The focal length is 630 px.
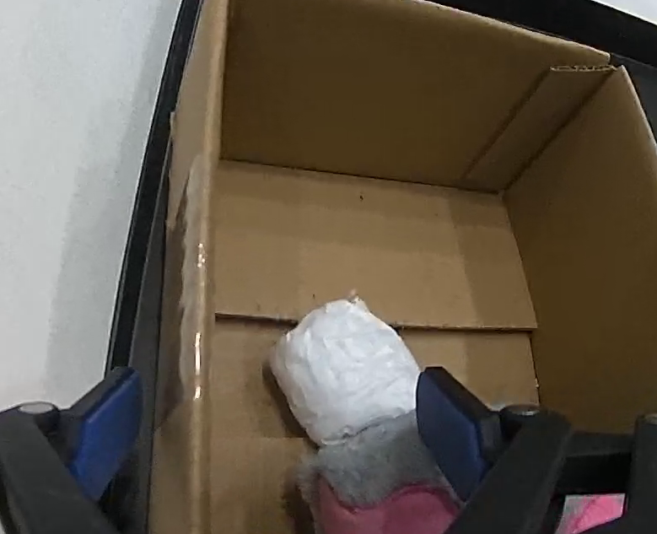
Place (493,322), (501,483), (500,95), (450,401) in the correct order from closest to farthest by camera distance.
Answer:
(501,483)
(450,401)
(500,95)
(493,322)

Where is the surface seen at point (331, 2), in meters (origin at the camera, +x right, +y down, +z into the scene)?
(0.002, -0.075, 0.170)

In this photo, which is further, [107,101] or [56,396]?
[107,101]

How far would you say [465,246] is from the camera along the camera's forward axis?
0.249 meters

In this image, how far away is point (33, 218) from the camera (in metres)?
0.223

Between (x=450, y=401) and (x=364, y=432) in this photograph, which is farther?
(x=364, y=432)

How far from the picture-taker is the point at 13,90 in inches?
9.71

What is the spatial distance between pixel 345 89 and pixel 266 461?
125 millimetres

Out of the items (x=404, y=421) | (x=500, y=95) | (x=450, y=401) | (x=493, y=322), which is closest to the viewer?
(x=450, y=401)

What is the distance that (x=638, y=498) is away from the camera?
2.93 inches

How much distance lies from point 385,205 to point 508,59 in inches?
3.11

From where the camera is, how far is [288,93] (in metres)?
0.207

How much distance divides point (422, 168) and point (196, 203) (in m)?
0.133

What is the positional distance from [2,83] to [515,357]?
249 mm

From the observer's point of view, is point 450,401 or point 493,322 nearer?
point 450,401

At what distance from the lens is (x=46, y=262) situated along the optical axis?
217 millimetres

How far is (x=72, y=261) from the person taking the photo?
0.724ft

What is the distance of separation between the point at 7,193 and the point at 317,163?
0.124m

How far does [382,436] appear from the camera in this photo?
17.2cm

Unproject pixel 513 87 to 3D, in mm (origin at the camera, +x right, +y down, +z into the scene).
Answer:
(64, -60, 203)

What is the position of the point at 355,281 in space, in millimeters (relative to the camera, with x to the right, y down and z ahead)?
(10, 5, 230)

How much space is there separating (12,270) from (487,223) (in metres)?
0.189

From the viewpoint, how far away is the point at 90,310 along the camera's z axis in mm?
214
